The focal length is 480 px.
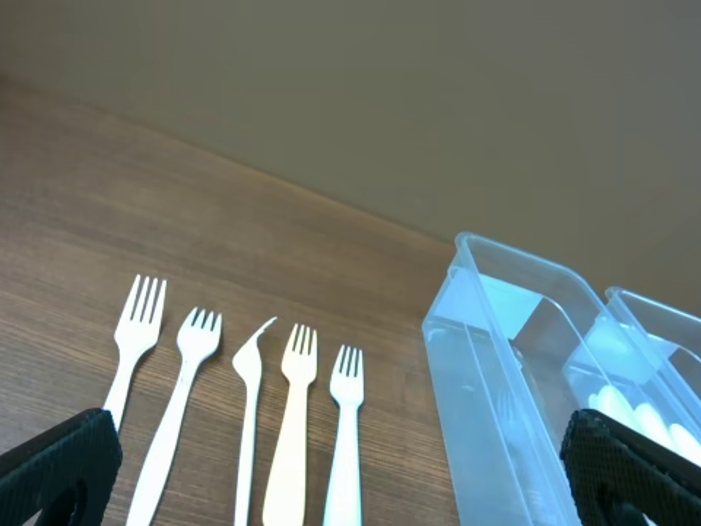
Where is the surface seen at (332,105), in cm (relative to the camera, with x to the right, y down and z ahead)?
(-2.2, -18.9, 57.0)

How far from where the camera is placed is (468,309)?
1.203 feet

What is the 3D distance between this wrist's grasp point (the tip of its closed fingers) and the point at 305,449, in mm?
218

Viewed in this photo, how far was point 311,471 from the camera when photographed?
0.933ft

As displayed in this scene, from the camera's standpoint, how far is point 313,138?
1.944 feet

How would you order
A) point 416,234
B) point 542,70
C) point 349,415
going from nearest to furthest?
point 349,415, point 542,70, point 416,234

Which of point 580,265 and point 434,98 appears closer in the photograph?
point 434,98

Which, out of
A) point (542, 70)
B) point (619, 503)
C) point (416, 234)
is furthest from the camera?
point (416, 234)

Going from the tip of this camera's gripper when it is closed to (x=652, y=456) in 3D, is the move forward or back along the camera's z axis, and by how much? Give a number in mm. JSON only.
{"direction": "back", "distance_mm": 23}

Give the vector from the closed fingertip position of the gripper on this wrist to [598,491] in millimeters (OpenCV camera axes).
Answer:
(46, 7, -11)

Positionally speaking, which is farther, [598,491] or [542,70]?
[542,70]

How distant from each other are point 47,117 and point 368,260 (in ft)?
1.292

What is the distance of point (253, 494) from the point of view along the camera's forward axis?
0.850ft

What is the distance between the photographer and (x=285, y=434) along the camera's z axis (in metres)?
0.295

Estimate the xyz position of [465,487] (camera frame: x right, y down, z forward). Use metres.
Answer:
(0.073, 0.143, 0.300)

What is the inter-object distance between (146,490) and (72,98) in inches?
20.99

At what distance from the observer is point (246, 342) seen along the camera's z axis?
13.85 inches

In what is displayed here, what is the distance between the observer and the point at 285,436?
0.966 feet

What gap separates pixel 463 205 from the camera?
0.621 meters

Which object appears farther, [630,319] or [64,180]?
[64,180]

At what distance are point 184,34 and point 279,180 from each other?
19.9 cm

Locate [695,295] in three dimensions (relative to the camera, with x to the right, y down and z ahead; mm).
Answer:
(484, 46, 662)

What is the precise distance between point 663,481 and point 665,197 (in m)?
0.641

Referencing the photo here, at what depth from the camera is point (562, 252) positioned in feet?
2.115

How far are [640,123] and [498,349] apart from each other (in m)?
0.417

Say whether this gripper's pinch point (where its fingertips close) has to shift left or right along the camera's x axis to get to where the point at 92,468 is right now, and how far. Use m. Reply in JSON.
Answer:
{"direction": "left", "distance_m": 0.045}

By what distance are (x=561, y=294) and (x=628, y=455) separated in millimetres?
396
